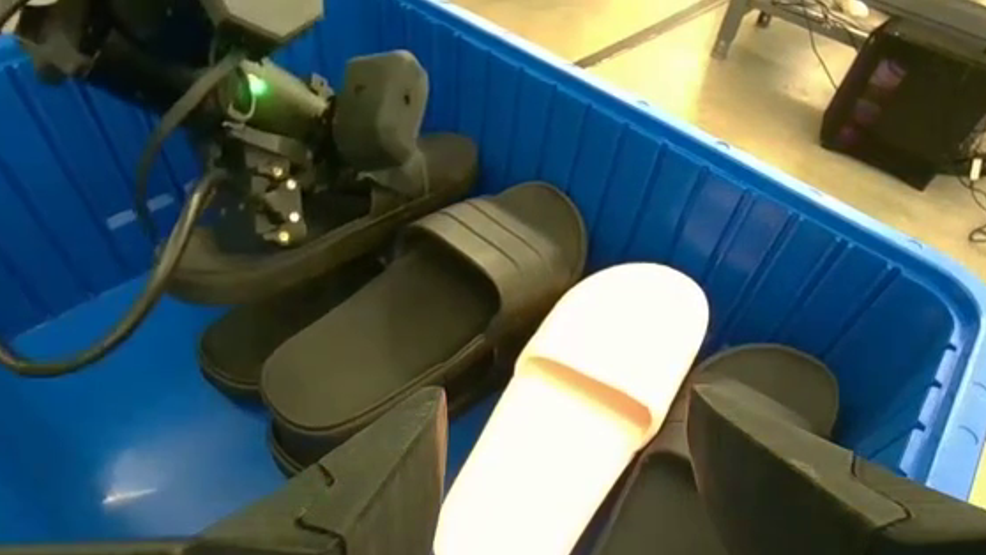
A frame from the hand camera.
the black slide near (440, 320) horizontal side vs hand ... left
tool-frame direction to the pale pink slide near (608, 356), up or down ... down
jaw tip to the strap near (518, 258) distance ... 27.5 cm
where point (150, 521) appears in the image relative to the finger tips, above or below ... below
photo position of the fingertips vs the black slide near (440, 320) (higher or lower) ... lower
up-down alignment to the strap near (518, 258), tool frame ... down: 4.4 cm
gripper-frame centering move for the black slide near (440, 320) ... left: 6.8 cm and down: 8.4 cm
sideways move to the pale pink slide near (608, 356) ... right: 4.0 cm
